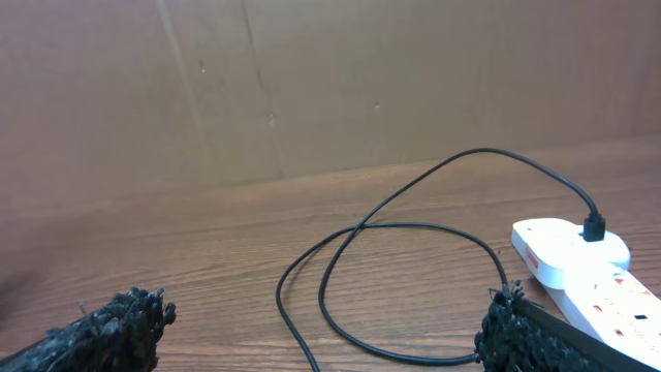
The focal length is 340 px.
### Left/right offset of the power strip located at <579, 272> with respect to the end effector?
Right by 0.202 m.

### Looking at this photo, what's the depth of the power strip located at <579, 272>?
0.267 m.

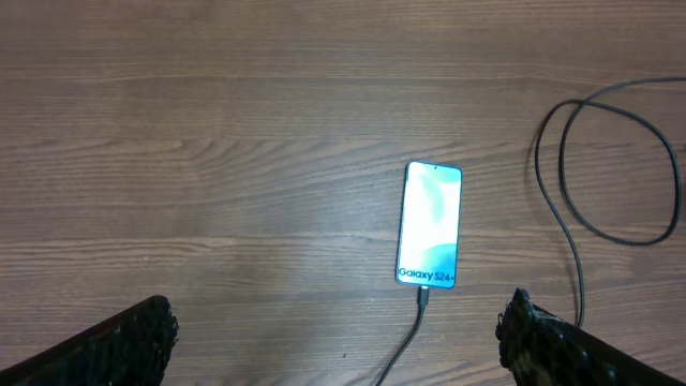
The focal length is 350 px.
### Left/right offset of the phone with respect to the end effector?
Right by 0.112 m.

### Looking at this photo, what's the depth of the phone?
0.446 m.

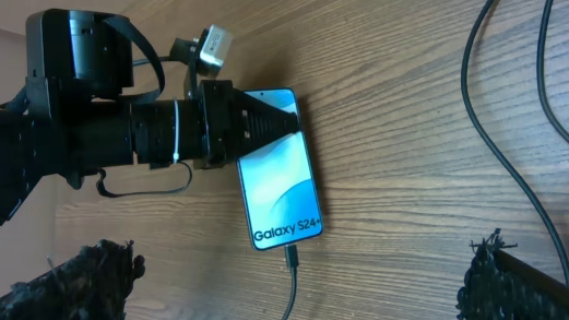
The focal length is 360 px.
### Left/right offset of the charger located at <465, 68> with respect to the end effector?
Right by 0.140 m.

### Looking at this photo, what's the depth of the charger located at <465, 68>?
0.308 m.

